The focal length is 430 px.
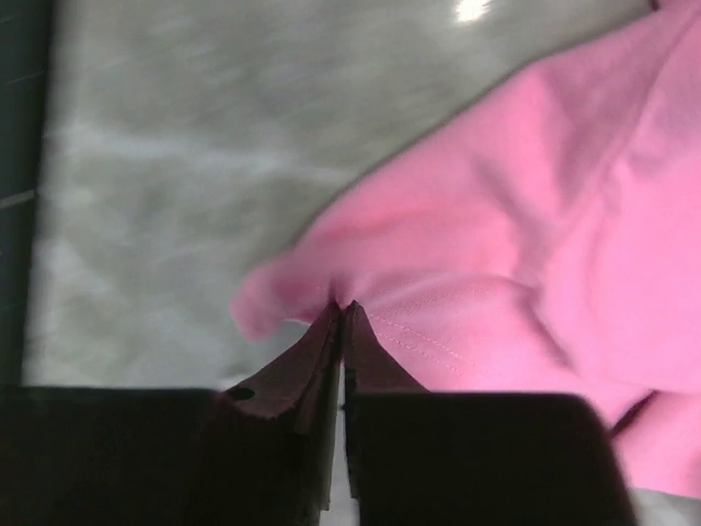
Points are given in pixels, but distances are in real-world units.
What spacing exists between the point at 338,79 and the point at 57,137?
8.3cm

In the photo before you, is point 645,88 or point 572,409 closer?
point 572,409

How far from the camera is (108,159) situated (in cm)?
12.6

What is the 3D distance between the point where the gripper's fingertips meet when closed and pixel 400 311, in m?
0.02

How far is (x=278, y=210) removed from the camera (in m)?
0.14

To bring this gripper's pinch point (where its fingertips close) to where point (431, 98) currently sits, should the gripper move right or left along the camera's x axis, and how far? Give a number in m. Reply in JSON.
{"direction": "right", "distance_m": 0.025}

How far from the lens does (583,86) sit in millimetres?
116

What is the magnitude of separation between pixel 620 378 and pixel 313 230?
4.91 inches

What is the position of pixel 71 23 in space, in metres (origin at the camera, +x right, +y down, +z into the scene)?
(-0.074, -0.061, 0.109)

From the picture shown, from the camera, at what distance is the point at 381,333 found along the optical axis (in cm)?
15.4

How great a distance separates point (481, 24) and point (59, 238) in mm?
142

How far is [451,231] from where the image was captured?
0.14m

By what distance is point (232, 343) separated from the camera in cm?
16.0

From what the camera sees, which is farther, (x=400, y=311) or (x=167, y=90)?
(x=400, y=311)

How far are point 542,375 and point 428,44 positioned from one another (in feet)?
0.40

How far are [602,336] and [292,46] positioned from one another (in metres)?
0.14

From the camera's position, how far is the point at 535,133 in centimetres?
12.2

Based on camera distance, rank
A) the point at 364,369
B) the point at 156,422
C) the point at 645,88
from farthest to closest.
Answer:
the point at 645,88, the point at 364,369, the point at 156,422

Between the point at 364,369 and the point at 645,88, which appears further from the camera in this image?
the point at 645,88

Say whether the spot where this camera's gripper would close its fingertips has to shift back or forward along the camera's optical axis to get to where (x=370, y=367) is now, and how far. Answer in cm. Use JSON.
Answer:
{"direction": "back", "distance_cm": 6.0}

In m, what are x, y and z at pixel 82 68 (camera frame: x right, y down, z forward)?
(-0.074, -0.052, 0.114)

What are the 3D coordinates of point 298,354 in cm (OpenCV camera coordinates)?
(-1.4, 2.1, 9.8)

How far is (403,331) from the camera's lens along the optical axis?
0.15 m

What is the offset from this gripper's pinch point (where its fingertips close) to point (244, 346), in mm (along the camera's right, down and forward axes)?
(-37, 14, 11)

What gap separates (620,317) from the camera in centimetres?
14.7

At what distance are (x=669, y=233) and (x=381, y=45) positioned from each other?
0.346 ft

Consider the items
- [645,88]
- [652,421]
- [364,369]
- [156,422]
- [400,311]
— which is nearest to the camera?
[156,422]
